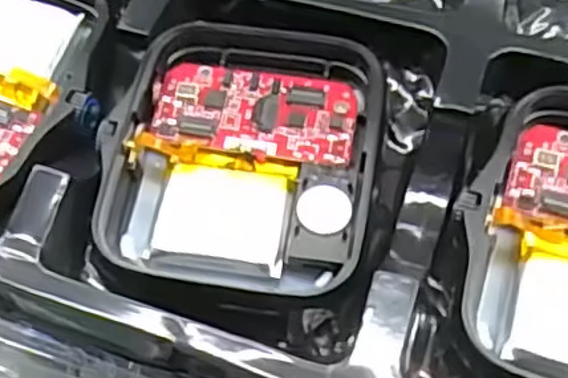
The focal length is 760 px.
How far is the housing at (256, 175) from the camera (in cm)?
11.0
